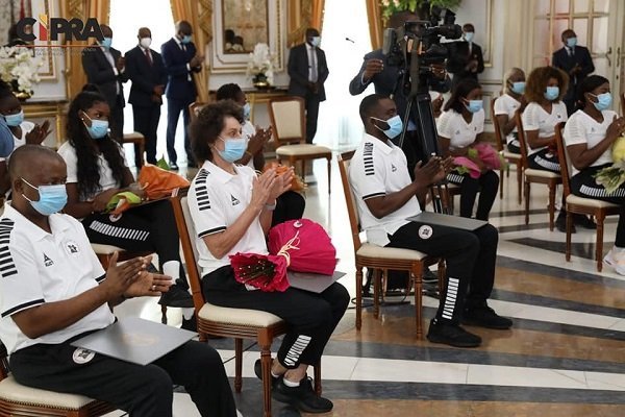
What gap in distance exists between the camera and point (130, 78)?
1002 centimetres

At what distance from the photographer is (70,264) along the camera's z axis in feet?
9.41

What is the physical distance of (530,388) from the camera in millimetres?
3959

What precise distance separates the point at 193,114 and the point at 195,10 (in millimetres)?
4216

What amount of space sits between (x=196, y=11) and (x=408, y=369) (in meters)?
7.89

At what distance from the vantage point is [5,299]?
2.68m

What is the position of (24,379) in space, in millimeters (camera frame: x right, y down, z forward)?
(-909, 541, 2779)

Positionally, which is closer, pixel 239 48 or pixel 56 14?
pixel 56 14

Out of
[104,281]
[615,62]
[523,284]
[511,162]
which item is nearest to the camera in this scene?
[104,281]

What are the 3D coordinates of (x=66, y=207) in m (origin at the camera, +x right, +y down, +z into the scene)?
(-1.30, 0.00, 4.66)

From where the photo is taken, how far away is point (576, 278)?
226 inches

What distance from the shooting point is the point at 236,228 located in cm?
358

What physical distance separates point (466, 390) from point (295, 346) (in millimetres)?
869

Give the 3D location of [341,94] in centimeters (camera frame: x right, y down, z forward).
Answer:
(43, -170, 1311)

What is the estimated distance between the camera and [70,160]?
4.75 m

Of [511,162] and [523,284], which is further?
[511,162]

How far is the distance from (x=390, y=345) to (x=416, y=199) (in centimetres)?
80

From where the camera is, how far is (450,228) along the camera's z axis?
181 inches

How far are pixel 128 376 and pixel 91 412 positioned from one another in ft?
0.57

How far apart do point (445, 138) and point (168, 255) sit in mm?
2638

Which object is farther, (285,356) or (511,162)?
(511,162)

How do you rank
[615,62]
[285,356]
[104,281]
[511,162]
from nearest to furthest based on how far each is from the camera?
[104,281]
[285,356]
[511,162]
[615,62]

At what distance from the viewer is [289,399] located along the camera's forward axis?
148 inches
